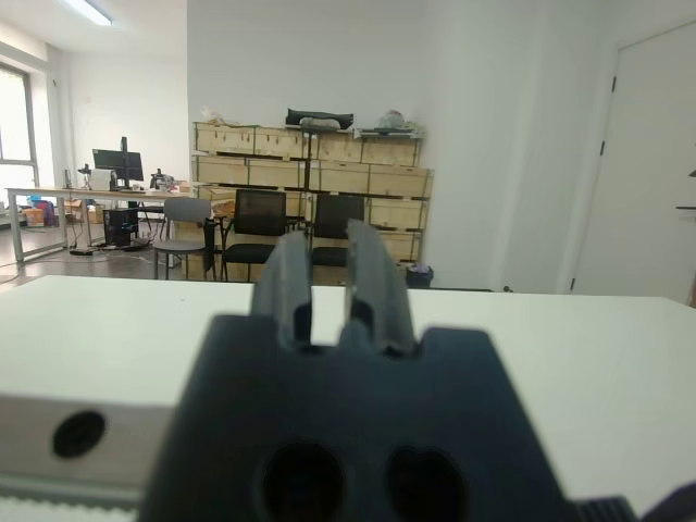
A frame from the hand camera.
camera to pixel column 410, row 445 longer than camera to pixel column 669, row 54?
no
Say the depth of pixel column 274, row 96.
approx. 2.76 m
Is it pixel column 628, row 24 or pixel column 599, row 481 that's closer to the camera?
pixel column 599, row 481
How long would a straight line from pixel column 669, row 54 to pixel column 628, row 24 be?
approx. 0.43 m
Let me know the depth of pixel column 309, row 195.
approx. 2.78 m
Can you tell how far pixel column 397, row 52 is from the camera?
approx. 2.69 m
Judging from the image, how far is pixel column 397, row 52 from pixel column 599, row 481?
approx. 3.14 m
